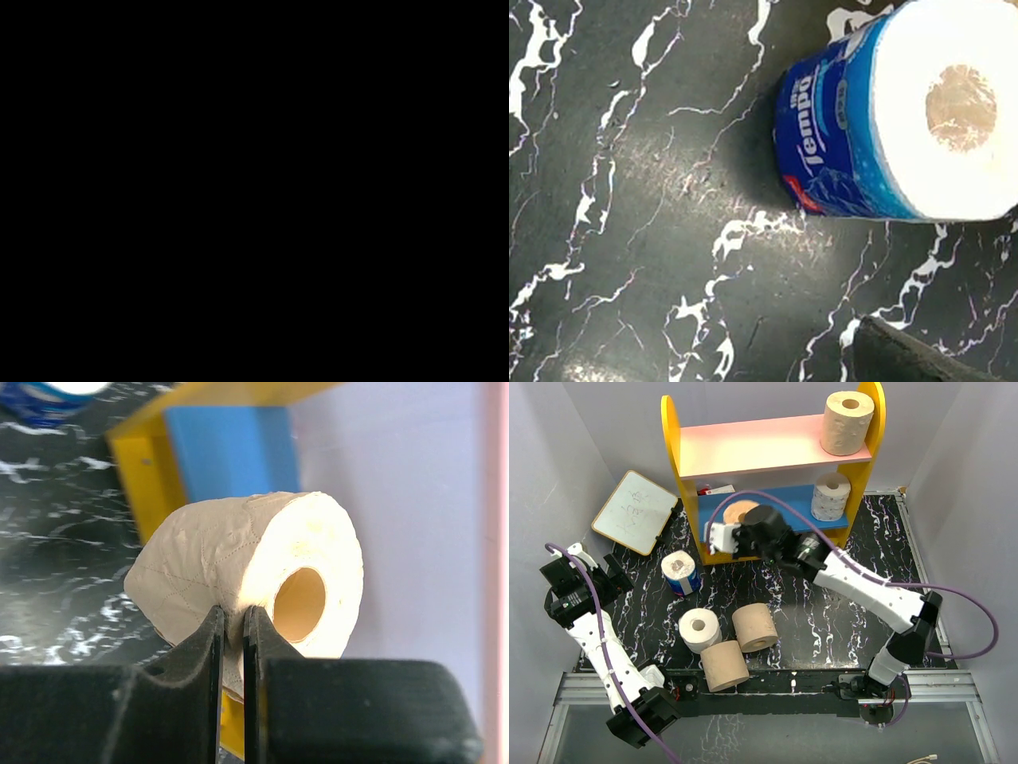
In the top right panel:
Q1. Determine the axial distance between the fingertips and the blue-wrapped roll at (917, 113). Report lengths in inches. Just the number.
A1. 5.6

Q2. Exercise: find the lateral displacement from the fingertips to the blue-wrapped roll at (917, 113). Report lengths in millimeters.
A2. right by 108

